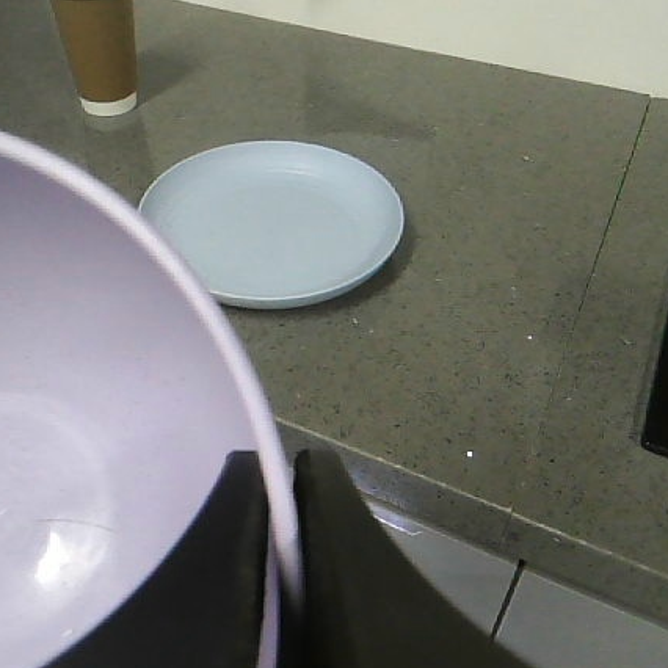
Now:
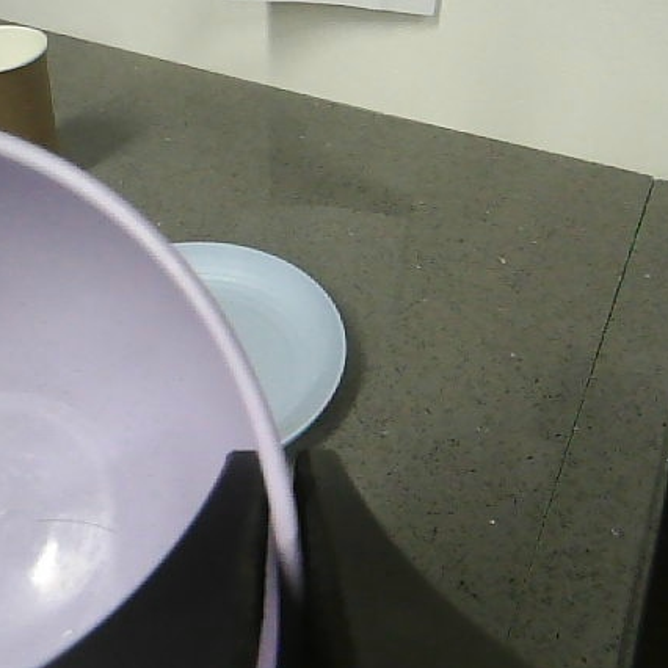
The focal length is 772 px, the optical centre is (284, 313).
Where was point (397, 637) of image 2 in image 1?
on the gripper
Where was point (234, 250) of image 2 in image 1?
[297, 148]
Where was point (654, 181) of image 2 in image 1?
[651, 99]
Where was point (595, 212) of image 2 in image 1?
[600, 124]
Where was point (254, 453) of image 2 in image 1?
on the gripper
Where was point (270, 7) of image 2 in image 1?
out of view
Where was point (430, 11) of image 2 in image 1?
out of view
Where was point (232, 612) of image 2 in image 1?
on the gripper
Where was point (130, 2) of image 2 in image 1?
out of view
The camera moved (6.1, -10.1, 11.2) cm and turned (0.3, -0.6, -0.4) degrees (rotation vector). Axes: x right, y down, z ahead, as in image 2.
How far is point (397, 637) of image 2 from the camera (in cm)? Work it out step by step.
Same point in image 1: it moves with the camera, so can't triangulate
Depth by eye ≈ 7.0 cm
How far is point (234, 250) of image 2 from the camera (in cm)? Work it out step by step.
Same point in image 1: (297, 148)
Lens distortion: small
Corrected for the turn = (297, 148) rotated by (-0.3, 0.6, 0.4) degrees = (306, 152)
Disparity in y = 152 − 250 = -98 px
Pixels from centre = 152 − 313 = -161 px
Depth = (focal length × move down − pixels from centre × move ahead) ÷ disparity = (772 × (-10.1) − (-161) × 11.2) ÷ (-98) = (-7797.2 − (-1803.2)) ÷ (-98) = -5994 ÷ (-98) = 61.2 cm
